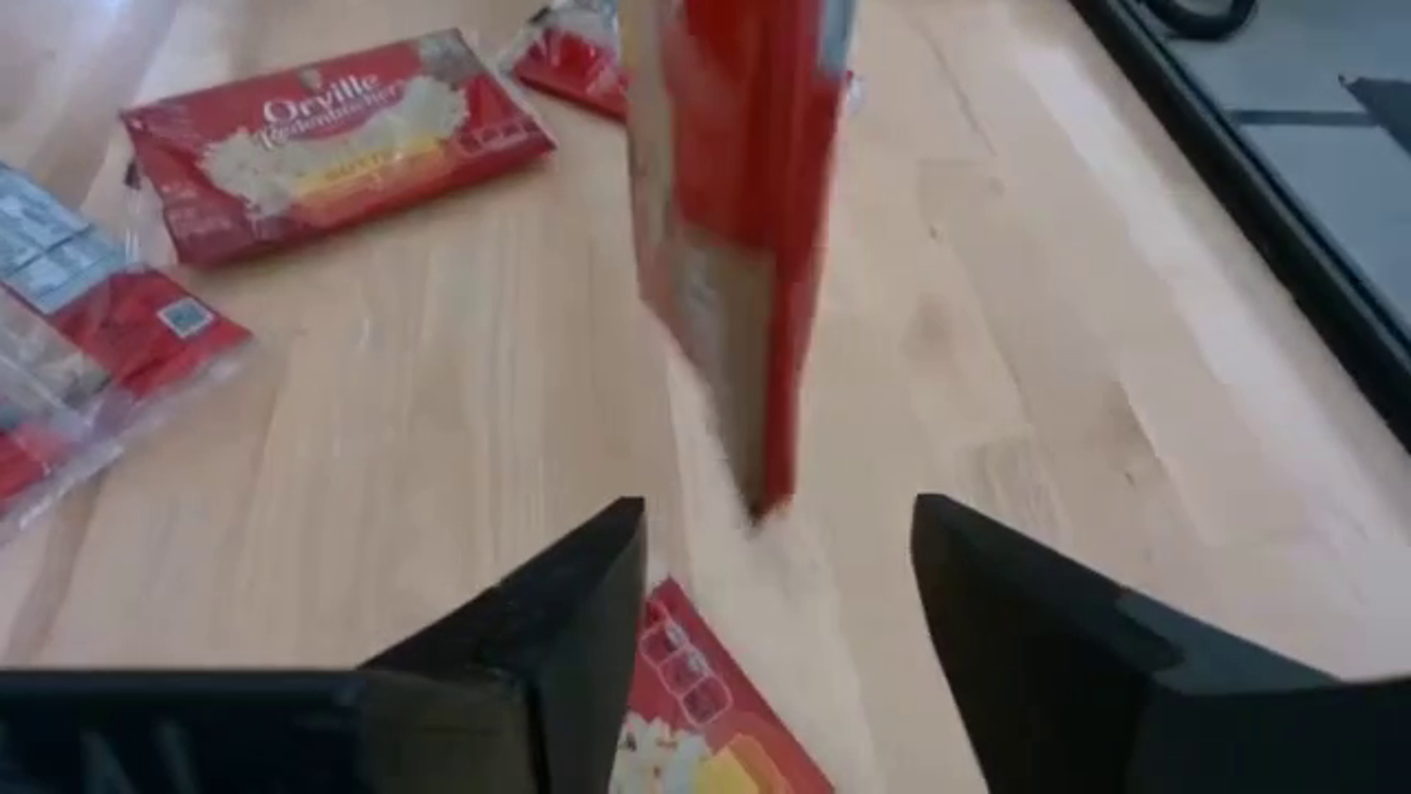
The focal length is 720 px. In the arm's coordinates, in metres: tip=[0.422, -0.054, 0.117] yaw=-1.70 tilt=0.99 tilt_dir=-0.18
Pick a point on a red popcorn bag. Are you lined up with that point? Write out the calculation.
Red popcorn bag: at (311, 146)
Going straight down, the gripper lands at: (712, 702)
Offset right in the picture ≈ -0.170 m
Offset up in the picture ≈ 0.212 m
Picture right, in the arm's axes = (cos(yaw), sin(yaw)) = (cos(-1.70), sin(-1.70)) = (-0.129, -0.992)
Picture up, in the arm's axes = (-sin(yaw), cos(yaw)) = (0.992, -0.129)
Move = offset right × picture right + offset up × picture up = -0.170 × (-0.129, -0.992) + 0.212 × (0.992, -0.129) = (0.232, 0.141) m
New position = tip + move = (0.422, -0.054) + (0.232, 0.141) = (0.654, 0.087) m
Distance to move = √(0.232² + 0.141²) = 0.271 m
Lined up (within 0.02 m)? 0.271 ≥ 0.02, so no
